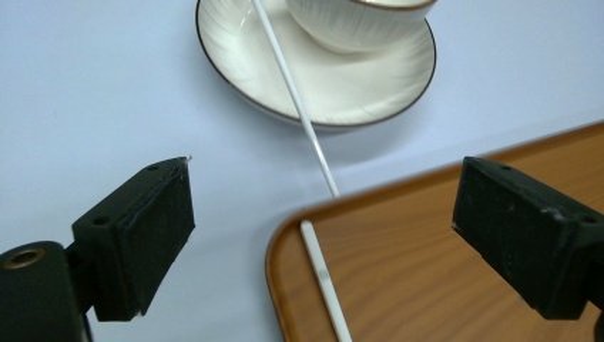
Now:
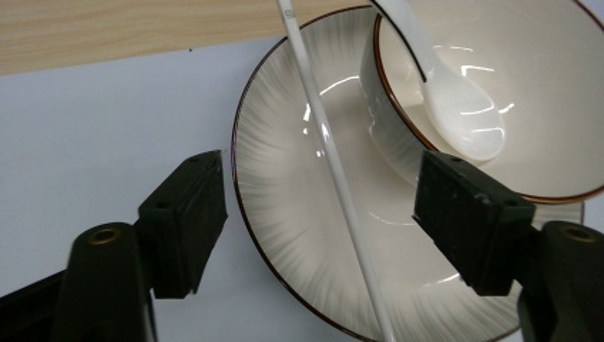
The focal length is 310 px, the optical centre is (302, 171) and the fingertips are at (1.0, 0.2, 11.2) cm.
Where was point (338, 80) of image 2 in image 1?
out of view
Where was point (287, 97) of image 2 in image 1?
[236, 2]
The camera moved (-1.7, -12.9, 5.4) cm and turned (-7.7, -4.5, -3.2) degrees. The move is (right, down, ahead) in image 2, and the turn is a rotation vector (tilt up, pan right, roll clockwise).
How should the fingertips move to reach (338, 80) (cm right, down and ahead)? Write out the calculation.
Same point in image 1: out of view, so can't triangulate
Depth by eye ≈ 18.5 cm
Right of the camera = (x - centre x) · depth / focal length = (338 - 302) · 18.5 / 310 = 2.1 cm
Down from the camera = (y - centre y) · depth / focal length = (80 - 171) · 18.5 / 310 = -5.4 cm
Offset = (right, down, depth) - fingertips = (2.1, -5.4, 18.5) - (1.0, 0.2, 11.2) = (1.1, -5.6, 7.3) cm
If I closed now, would that point be between the fingertips? no
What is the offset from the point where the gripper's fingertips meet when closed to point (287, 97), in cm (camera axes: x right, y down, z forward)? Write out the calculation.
Same point in image 1: (236, 2)
Lens distortion: small
Corrected for the turn = (236, 2) rotated by (7.7, 4.5, 3.2) degrees = (268, -57)
Shift in y = -57 - 97 = -154 px
Pixels from centre = -57 - 171 = -228 px
Depth = (focal length · move down - pixels from centre · move ahead) / shift = (310 · (-12.9) - (-228) · 5.4) / (-154) = (-3999 - (-1231.2)) / (-154) = -2767.8 / (-154) = 18.0 cm
Right of the camera = (x - centre x) · depth / focal length = (287 - 302) · 18.0 / 310 = -0.9 cm
Down from the camera = (y - centre y) · depth / focal length = (97 - 171) · 18.0 / 310 = -4.3 cm
Offset = (right, down, depth) - fingertips = (-0.9, -4.3, 18.0) - (1.0, 0.2, 11.2) = (-1.9, -4.5, 6.8) cm
If I closed now, would that point be between the fingertips? no
